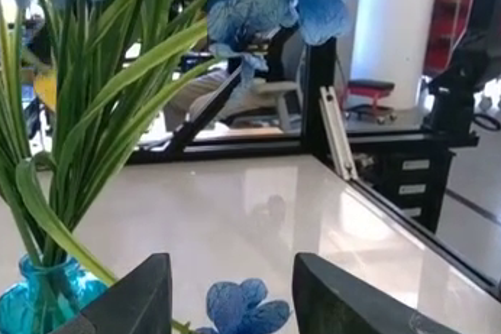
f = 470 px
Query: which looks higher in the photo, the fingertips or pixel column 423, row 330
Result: the fingertips
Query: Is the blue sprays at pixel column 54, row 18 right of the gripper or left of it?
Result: left
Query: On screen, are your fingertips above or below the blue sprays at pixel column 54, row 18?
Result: below
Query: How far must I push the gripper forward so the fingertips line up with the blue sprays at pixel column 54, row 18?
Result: about 0.086 m
